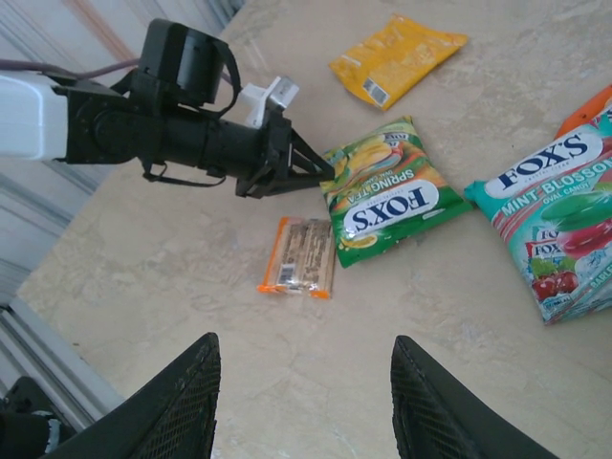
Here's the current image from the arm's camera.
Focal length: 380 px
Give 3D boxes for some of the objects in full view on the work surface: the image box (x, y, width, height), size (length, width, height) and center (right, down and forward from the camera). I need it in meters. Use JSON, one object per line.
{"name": "green candy bag", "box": [321, 117, 150, 151], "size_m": [0.141, 0.134, 0.035], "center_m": [0.081, -0.043, 0.411]}
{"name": "clear orange biscuit packet", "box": [258, 217, 77, 82], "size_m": [0.092, 0.074, 0.016], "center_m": [-0.003, 0.029, 0.418]}

